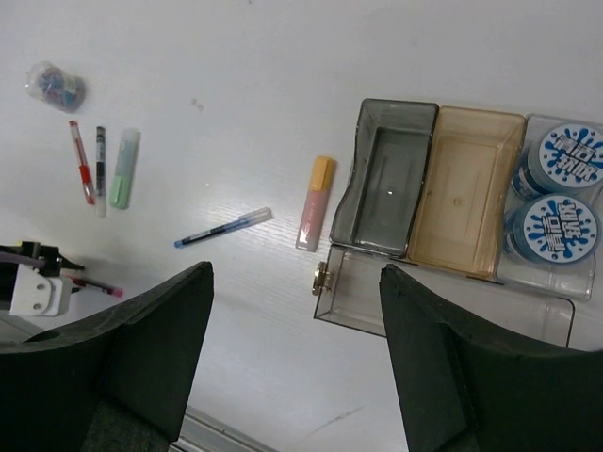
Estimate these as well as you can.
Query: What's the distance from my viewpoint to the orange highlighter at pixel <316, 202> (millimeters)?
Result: 446 mm
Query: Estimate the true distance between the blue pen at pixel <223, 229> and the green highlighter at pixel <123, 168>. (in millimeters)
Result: 189 mm
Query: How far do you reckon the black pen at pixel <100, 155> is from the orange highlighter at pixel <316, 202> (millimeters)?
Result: 355 mm
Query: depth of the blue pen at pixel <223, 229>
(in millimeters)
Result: 483 mm
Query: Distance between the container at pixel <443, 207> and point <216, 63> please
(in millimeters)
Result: 374 mm
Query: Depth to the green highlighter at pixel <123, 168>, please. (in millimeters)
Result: 535 mm
